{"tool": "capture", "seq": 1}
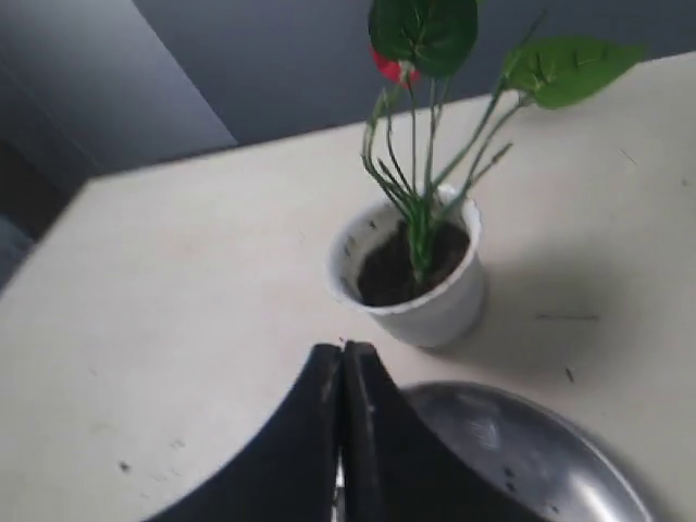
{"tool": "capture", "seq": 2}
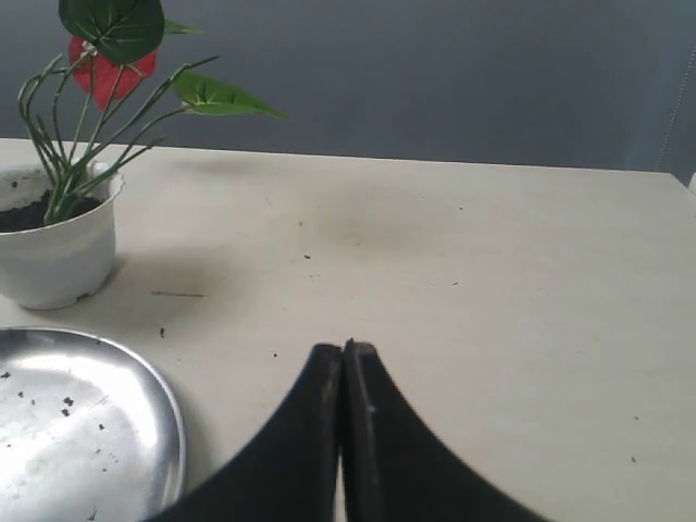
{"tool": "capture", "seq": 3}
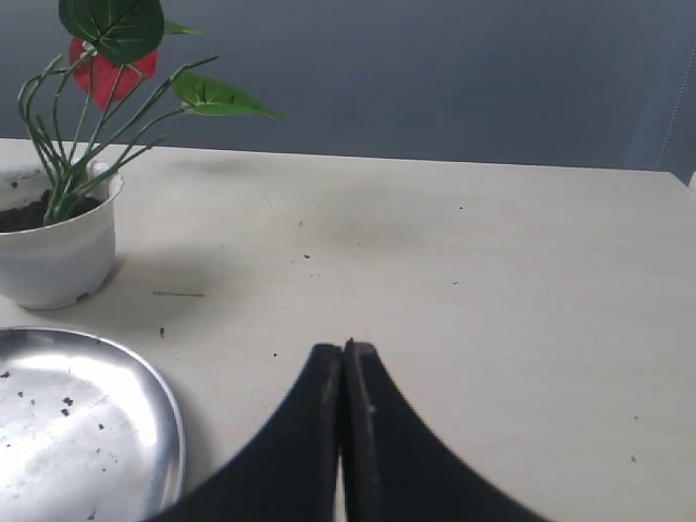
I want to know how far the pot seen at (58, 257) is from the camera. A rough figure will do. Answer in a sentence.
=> Along the camera's viewing axis, the pot seen at (58, 257) is 0.38 m out.
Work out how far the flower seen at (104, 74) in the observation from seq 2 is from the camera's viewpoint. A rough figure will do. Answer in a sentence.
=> The z-distance from the camera to the flower seen at (104, 74) in the observation from seq 2 is 0.58 m.
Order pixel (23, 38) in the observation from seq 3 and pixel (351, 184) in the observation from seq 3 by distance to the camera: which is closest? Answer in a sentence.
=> Looking at pixel (23, 38) in the observation from seq 3 and pixel (351, 184) in the observation from seq 3, what sits nearer the lens is pixel (351, 184) in the observation from seq 3.
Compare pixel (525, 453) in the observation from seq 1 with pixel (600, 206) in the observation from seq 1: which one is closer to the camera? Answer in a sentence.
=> Out of pixel (525, 453) in the observation from seq 1 and pixel (600, 206) in the observation from seq 1, closest to the camera is pixel (525, 453) in the observation from seq 1.
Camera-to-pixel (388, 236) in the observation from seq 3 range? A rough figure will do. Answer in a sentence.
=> The camera depth at pixel (388, 236) in the observation from seq 3 is 0.52 m.
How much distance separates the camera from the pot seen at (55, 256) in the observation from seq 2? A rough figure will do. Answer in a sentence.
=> The range from the camera to the pot seen at (55, 256) in the observation from seq 2 is 0.37 m.
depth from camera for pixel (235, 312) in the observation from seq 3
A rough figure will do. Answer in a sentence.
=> The camera depth at pixel (235, 312) in the observation from seq 3 is 0.42 m.
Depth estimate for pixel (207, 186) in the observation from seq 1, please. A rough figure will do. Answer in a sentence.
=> The picture puts pixel (207, 186) in the observation from seq 1 at a depth of 0.81 m.
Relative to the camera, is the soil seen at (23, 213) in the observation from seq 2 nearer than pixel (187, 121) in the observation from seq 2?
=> Yes
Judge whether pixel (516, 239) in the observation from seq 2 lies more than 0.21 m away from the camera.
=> Yes
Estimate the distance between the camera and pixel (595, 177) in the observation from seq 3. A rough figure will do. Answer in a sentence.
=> The camera depth at pixel (595, 177) in the observation from seq 3 is 0.64 m.
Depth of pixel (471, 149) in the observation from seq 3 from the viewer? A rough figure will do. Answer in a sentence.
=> The range from the camera to pixel (471, 149) in the observation from seq 3 is 0.97 m.
